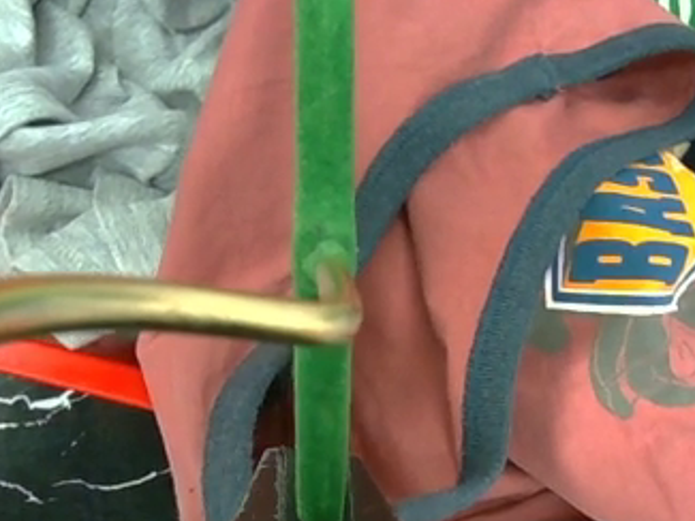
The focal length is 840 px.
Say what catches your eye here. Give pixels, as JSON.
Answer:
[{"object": "hanger", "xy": [323, 165]}]

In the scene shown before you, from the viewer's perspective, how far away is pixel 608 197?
28.0 cm

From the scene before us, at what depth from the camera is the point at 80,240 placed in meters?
0.28

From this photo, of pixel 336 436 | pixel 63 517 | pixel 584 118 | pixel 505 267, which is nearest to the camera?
pixel 336 436

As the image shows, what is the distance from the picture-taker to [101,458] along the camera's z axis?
1.182 ft

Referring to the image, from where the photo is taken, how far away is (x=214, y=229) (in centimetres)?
26.5

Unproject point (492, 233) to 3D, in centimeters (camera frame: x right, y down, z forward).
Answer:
(4.8, -0.8, 28.0)

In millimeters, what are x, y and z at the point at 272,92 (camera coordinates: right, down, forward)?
(-23, -51, 265)

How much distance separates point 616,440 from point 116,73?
224 mm

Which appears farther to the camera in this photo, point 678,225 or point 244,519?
point 678,225

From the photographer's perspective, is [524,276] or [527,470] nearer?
[524,276]

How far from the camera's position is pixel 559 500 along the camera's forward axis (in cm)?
32.4

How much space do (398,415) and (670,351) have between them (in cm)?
9.5

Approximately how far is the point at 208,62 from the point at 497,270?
0.14m

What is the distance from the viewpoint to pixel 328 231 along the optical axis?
0.10 meters

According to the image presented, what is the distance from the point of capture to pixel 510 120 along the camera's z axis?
0.28 meters

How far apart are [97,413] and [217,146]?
156mm

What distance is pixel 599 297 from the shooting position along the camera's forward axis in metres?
0.28
